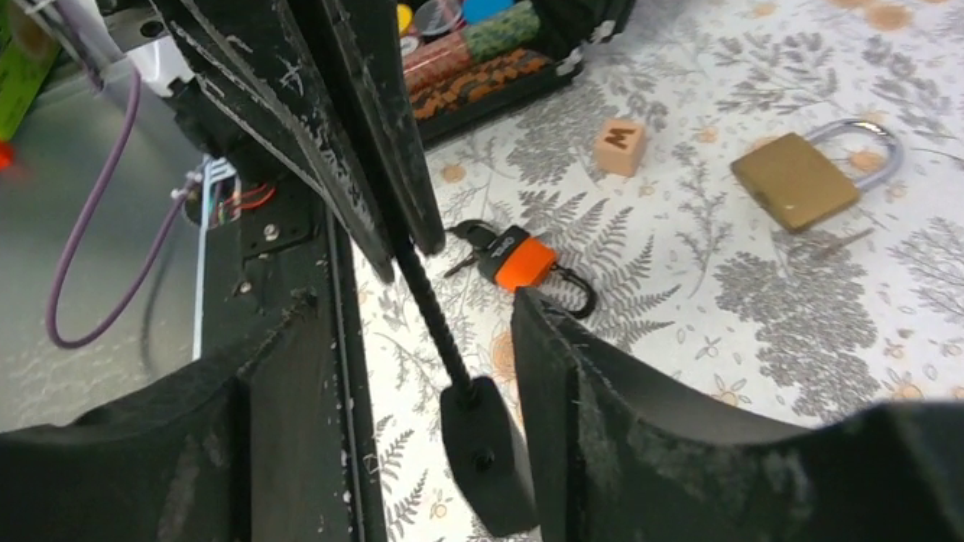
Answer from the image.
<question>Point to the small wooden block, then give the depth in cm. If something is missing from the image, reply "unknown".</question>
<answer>(622, 145), 47.0 cm</answer>
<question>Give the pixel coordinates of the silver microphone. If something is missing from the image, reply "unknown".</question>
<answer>unknown</answer>
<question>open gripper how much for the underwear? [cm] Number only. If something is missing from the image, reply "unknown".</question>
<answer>unknown</answer>
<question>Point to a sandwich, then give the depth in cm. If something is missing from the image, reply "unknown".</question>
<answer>unknown</answer>
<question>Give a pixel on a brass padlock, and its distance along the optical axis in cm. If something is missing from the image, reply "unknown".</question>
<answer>(795, 178), 42.7 cm</answer>
